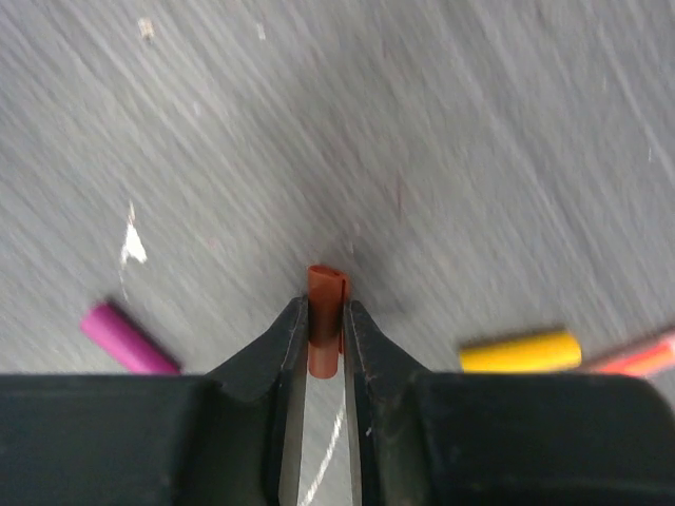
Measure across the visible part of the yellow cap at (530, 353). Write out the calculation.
True size ≈ 4.2 cm
Edges: (461, 364), (579, 347)
Size in pixels = √((579 − 461)² + (364 − 347)²) = 119 px
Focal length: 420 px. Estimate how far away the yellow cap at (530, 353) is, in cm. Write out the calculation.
Distance = focal length × true size / size in pixels = 420 × 4.2 / 119 = 14.8 cm
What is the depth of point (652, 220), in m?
0.139
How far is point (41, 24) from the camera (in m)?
0.121
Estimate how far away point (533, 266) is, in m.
0.146
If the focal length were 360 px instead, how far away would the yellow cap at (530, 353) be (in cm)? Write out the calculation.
Distance = focal length × true size / size in pixels = 360 × 4.2 / 119 = 12.7 cm
